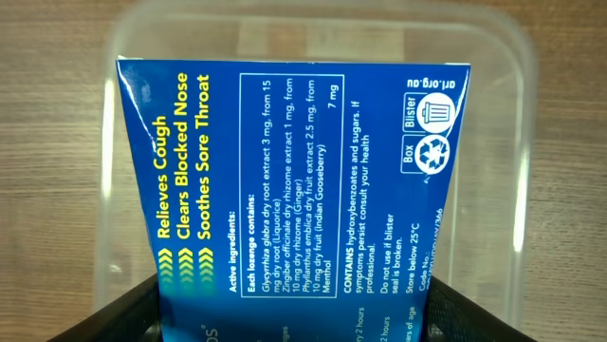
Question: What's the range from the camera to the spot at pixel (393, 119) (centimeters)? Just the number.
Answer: 7

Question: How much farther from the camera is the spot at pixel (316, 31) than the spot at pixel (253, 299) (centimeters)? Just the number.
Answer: 12

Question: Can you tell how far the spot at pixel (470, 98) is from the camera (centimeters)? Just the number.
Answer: 19

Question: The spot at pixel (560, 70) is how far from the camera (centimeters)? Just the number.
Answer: 19

